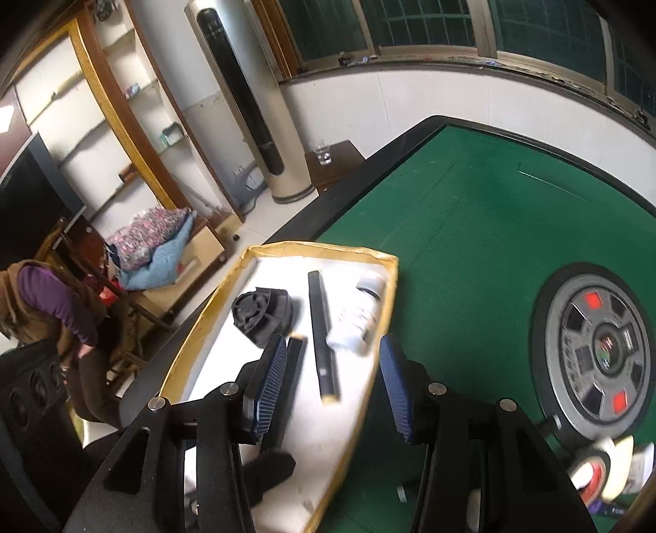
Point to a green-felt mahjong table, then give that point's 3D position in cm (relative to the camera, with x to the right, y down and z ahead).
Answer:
(484, 229), at (19.7, -6.0, 27.1)

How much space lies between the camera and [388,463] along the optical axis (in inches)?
6.10

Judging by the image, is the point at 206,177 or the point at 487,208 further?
the point at 206,177

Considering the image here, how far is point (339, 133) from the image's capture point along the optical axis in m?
1.454

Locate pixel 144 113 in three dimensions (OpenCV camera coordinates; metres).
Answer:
(-1.165, -1.031, 1.002)

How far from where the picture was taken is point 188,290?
1370 mm

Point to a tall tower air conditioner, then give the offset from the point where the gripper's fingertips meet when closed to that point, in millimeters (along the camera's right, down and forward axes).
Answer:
(250, 102), offset (-492, -1123, 1106)

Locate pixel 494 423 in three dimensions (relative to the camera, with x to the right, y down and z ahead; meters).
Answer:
(0.048, 0.042, 0.051)

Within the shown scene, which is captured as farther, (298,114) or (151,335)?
(298,114)

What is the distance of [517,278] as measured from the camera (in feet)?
0.718

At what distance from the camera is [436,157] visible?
0.394 metres

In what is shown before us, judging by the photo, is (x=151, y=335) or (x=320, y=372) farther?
(x=151, y=335)

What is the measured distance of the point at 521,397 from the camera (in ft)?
0.495

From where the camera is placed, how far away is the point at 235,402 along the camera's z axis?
0.064 metres

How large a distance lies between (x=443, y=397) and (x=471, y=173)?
405mm

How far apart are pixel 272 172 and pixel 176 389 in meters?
1.673

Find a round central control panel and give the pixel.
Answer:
(603, 349)

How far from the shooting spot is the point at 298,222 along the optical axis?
14.41 inches

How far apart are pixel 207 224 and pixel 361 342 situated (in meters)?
1.417

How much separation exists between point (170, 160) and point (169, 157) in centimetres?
2.9
